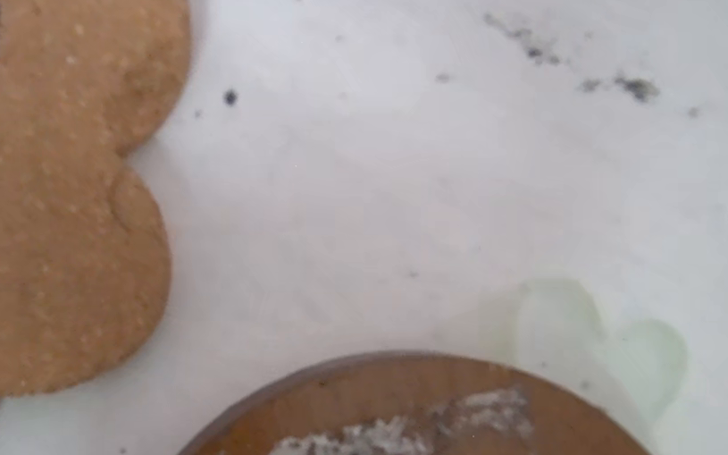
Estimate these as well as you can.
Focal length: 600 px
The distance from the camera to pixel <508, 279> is 10.9 centimeters.
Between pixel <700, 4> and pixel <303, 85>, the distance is 7.0 centimeters.
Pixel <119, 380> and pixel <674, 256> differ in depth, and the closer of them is pixel <119, 380>.
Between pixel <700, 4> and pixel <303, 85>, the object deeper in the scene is pixel <700, 4>.
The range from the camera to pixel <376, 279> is 10.3 centimeters.
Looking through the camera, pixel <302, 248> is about 10.0 centimeters away.
